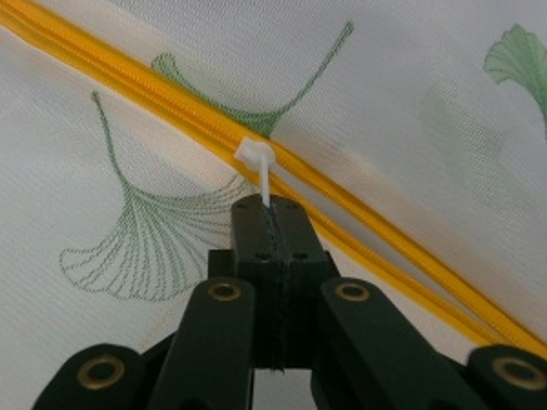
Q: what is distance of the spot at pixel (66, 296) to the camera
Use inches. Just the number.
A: 4
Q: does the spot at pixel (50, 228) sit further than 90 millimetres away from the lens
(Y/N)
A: Y
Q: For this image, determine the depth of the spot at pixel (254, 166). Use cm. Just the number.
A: 12
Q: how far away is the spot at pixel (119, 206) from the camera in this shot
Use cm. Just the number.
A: 13
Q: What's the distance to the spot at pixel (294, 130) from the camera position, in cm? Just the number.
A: 14
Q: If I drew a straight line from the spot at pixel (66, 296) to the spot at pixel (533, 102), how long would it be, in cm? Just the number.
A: 18
